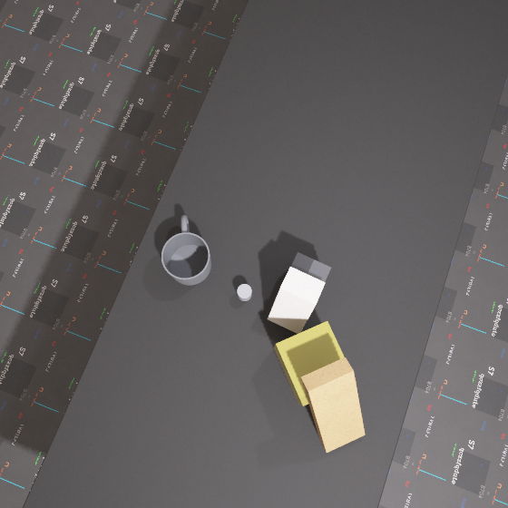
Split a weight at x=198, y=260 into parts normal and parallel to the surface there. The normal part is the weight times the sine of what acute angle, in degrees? approx. 90 degrees
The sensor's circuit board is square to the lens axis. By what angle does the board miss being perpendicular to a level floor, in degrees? approx. 76 degrees
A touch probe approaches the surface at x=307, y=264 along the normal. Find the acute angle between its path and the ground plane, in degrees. approx. 90 degrees
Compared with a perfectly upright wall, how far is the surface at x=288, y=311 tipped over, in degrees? approx. 23 degrees
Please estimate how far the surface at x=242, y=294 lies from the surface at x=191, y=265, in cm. approx. 10.5 centimetres
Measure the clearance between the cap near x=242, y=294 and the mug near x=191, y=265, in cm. approx. 5.7 centimetres
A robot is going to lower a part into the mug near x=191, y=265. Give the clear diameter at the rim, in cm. approx. 7.1 centimetres
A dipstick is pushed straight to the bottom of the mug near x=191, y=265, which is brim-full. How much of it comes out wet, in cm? approx. 6.0 centimetres
